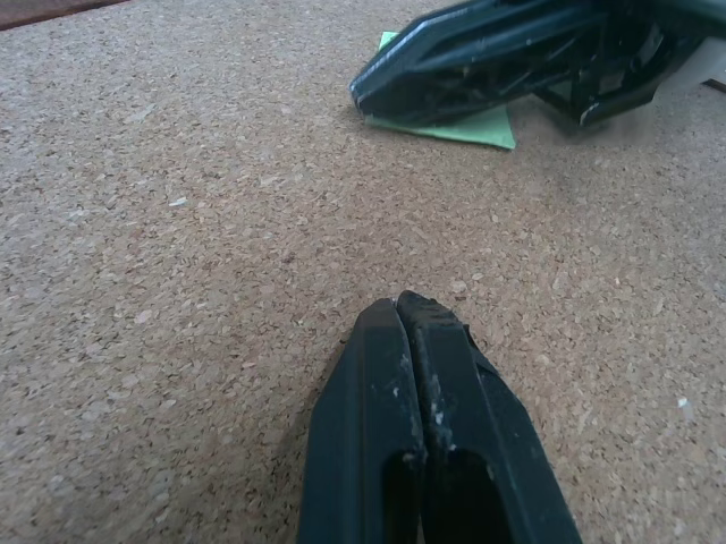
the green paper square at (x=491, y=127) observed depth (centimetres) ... 15.9
